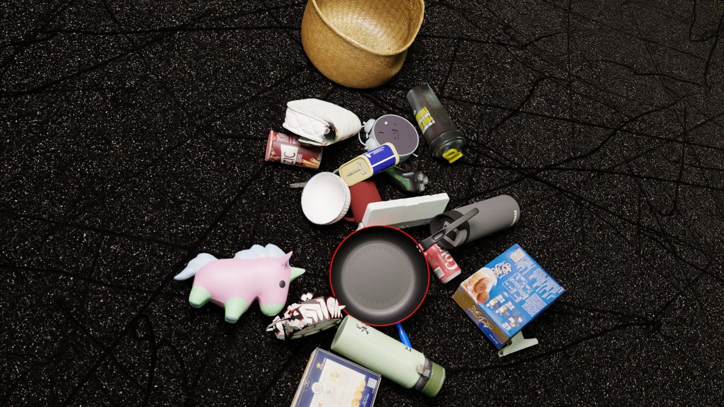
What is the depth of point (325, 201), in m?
1.129
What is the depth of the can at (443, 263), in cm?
119.7
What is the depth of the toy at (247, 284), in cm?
101.4
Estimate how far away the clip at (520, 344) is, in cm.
117.6
